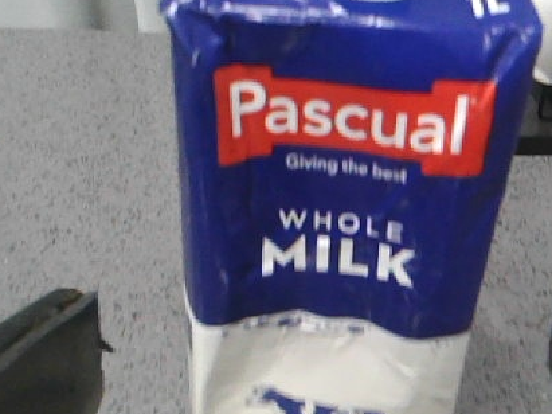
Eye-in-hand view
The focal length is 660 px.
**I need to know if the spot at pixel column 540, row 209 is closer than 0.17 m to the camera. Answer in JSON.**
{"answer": false}

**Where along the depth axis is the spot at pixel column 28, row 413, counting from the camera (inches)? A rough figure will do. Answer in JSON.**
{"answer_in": 3}

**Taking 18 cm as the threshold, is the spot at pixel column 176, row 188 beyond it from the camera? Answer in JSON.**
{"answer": true}

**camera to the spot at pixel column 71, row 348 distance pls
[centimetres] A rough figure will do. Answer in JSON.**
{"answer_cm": 9}

